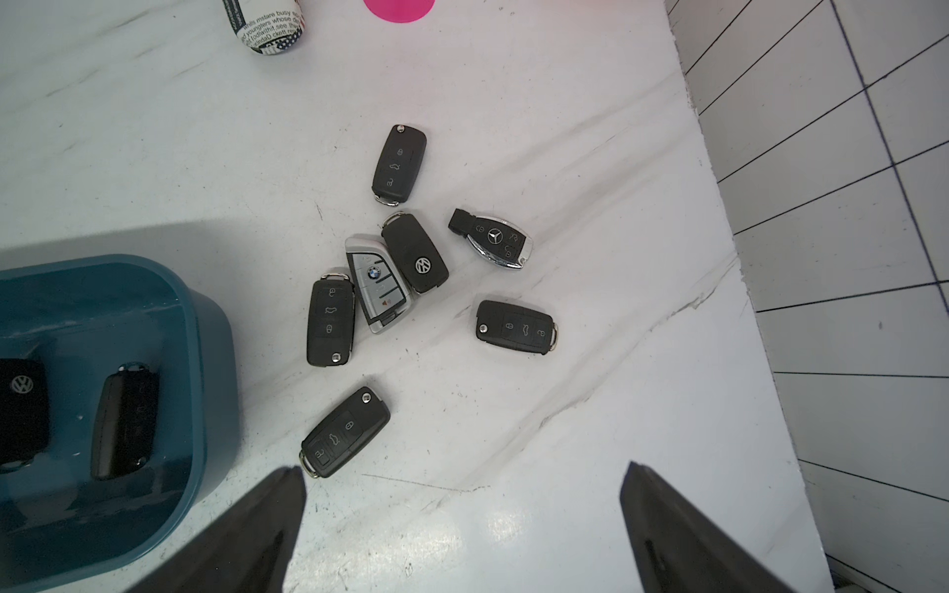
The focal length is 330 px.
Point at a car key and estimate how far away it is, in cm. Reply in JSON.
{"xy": [354, 423], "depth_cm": 24.2}
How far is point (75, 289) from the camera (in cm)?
22.1
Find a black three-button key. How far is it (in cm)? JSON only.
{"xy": [331, 324], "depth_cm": 25.5}
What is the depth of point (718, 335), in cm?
30.3
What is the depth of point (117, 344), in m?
0.25
